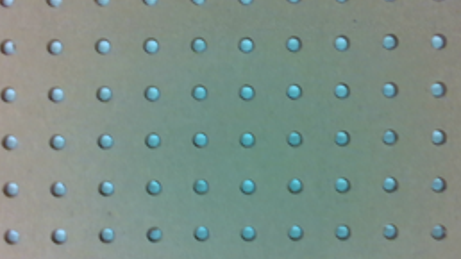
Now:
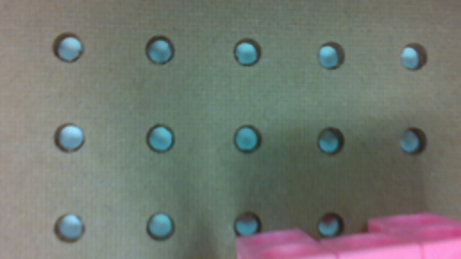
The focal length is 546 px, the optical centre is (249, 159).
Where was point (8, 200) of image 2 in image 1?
out of view
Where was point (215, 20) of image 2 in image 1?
out of view
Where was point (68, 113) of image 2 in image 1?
out of view
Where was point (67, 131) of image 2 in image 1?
out of view
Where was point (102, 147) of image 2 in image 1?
out of view
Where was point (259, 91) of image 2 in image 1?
out of view
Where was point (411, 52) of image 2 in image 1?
out of view
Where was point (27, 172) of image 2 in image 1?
out of view
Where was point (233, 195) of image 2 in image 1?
out of view
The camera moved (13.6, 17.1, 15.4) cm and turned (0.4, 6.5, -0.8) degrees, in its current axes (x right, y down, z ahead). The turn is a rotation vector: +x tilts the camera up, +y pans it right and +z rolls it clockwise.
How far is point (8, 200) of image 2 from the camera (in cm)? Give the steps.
Same point in image 1: out of view, so can't triangulate
Depth by eye ≈ 14.4 cm
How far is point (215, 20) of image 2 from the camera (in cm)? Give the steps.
Same point in image 1: out of view, so can't triangulate
Depth by eye ≈ 14.9 cm
